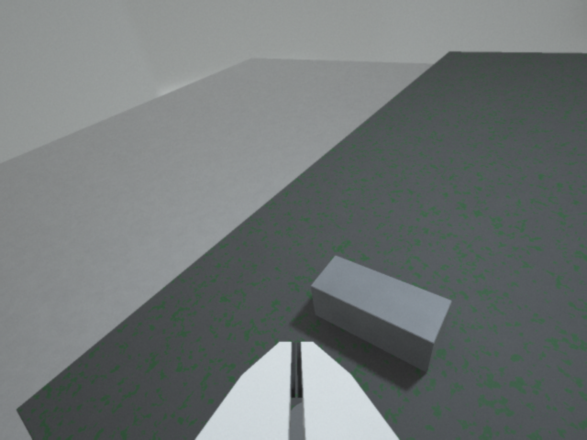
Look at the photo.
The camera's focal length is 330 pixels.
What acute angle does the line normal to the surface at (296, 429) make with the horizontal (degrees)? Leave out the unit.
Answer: 90
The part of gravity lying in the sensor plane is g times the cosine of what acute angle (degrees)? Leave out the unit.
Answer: 38
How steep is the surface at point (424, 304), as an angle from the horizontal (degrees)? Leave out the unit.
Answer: 0
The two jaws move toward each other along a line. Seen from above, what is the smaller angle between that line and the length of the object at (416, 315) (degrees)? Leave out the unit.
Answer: 36
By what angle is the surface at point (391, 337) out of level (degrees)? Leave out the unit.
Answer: 90
